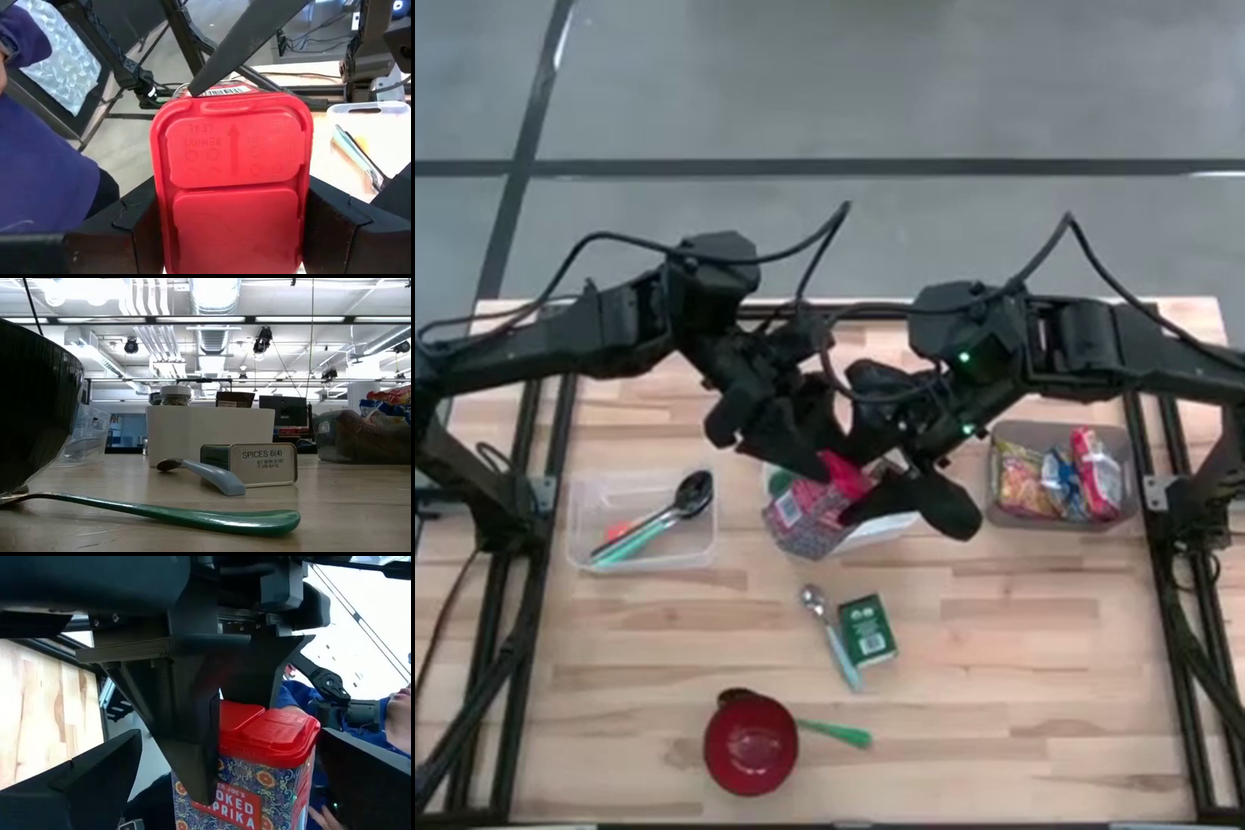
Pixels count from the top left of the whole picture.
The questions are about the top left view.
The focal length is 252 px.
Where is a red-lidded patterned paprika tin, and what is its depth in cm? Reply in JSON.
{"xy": [229, 185], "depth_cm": 6.9}
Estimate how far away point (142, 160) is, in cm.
194.3
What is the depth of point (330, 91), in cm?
60.6
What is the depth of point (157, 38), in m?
3.162
